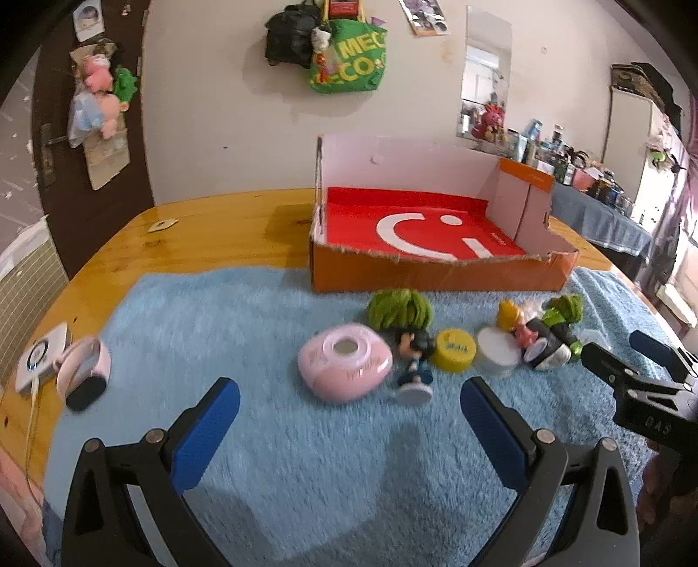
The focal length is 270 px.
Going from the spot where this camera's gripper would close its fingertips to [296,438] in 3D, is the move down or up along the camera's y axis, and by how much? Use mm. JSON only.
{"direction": "down", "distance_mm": 40}

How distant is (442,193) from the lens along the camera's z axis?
1.195 feet

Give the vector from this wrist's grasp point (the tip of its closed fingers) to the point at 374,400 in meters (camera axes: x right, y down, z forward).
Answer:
(0.016, 0.024, 0.019)

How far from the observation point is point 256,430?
0.429ft

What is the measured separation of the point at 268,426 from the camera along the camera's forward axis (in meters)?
0.133

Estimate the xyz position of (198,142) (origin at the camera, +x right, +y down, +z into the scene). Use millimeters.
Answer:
(-602, -639, 827)

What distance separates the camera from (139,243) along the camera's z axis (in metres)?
0.334

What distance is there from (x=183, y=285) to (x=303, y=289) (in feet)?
0.400

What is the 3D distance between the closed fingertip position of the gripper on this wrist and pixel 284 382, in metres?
0.048

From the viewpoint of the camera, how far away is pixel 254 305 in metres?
0.201

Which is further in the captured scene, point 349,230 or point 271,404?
point 349,230

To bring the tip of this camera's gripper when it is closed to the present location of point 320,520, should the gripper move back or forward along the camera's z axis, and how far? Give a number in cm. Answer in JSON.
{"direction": "back", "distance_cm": 3.4}

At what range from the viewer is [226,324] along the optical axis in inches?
7.38

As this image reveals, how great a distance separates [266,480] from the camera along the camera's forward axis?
11.0 centimetres

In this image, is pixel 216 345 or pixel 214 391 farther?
pixel 216 345

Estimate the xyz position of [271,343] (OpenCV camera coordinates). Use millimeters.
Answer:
(-51, 29, 176)

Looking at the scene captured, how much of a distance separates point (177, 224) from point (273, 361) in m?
0.364

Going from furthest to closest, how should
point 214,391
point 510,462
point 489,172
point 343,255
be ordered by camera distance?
point 489,172 > point 343,255 > point 214,391 > point 510,462

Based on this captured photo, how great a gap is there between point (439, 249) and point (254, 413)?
24.6 cm

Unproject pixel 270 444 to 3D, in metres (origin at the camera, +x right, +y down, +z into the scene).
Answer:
(-0.041, 0.078, 0.126)

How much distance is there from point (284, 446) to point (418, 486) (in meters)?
0.074

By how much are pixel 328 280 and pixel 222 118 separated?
1.022 m

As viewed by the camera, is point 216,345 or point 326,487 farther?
point 216,345

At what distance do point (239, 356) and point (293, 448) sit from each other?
7.4 centimetres

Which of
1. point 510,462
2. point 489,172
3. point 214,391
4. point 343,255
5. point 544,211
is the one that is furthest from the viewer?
point 489,172

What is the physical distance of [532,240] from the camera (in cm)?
28.0

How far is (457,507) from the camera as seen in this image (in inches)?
3.91
